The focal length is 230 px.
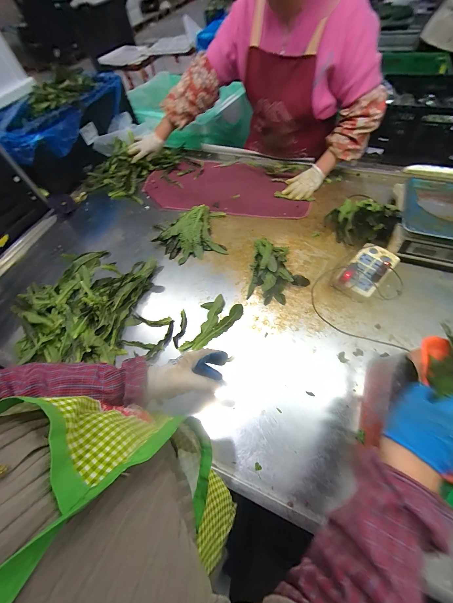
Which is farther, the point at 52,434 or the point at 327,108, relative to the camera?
the point at 327,108

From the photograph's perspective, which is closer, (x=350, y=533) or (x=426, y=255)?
(x=350, y=533)

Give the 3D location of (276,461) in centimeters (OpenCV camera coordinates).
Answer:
(10.2, 32.5, 46.2)

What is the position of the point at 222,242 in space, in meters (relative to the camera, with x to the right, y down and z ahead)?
(-0.015, -0.196, 0.756)

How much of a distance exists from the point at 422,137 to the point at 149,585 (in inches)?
73.53

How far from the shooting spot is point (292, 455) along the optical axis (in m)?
0.465

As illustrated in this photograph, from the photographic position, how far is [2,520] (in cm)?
14.7

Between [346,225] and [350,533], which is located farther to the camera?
[346,225]

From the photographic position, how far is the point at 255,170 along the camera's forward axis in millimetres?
934

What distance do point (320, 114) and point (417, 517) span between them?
3.389ft

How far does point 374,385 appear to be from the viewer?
52.2 centimetres

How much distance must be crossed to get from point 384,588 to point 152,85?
5.133 ft

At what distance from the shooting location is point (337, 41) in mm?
634

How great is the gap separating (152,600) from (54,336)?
62.2 centimetres

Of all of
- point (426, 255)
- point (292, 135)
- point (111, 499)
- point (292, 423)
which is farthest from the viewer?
point (292, 135)

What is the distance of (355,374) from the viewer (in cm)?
53.7

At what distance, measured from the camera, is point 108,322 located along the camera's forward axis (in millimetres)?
596

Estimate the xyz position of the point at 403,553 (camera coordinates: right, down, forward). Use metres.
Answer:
(0.189, 0.268, 0.241)

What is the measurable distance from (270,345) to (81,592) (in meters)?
0.495

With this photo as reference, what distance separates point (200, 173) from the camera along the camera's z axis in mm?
961

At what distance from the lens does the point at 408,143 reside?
124.6 cm

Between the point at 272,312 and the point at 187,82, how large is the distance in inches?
32.58

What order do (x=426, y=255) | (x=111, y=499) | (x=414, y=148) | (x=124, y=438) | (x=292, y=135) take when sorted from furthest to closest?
(x=414, y=148)
(x=292, y=135)
(x=426, y=255)
(x=124, y=438)
(x=111, y=499)
